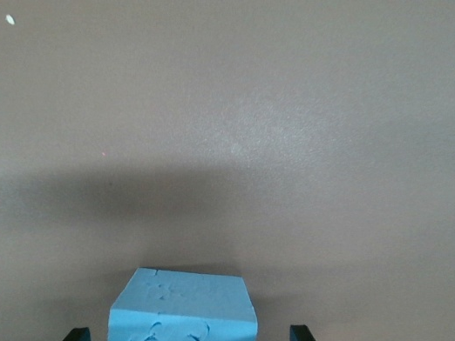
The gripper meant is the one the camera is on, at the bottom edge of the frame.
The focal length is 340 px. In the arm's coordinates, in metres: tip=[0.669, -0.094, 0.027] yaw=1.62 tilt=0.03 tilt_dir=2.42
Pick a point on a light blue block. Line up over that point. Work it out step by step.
Light blue block: at (182, 328)
Where the gripper would land: (190, 332)
Offset right in the image ≈ -0.002 m
Offset up in the image ≈ 0.013 m
Image right, in the arm's axes = (cos(yaw), sin(yaw)) = (cos(1.62), sin(1.62)) = (-0.049, 0.999)
Image up, in the arm's axes = (-sin(yaw), cos(yaw)) = (-0.999, -0.049)
Move = offset right × image right + offset up × image up = -0.002 × (-0.049, 0.999) + 0.013 × (-0.999, -0.049) = (-0.013, -0.003) m
Goal = tip + move = (0.669, -0.094) + (-0.013, -0.003) = (0.656, -0.097) m
Length of the move = √((-0.013)² + (-0.003)²) = 0.013 m
Lined up to begin with (within 0.02 m)? 0.013 < 0.02, so yes
